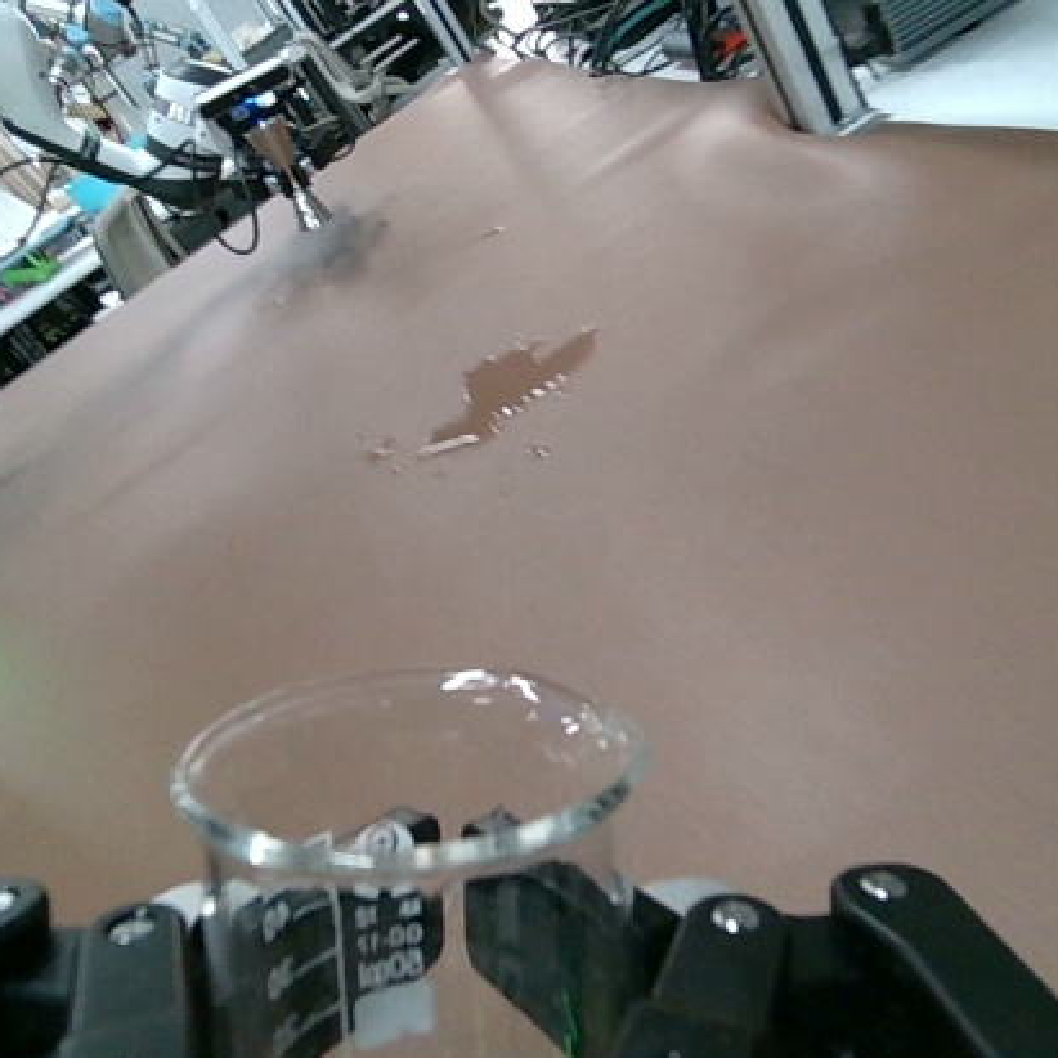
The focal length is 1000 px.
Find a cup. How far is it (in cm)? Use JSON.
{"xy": [420, 902], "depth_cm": 10.2}
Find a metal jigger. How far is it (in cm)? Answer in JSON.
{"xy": [276, 155], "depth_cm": 112.2}
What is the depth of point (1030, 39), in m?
0.656
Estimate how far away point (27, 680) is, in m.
0.694
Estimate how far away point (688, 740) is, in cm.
35.1
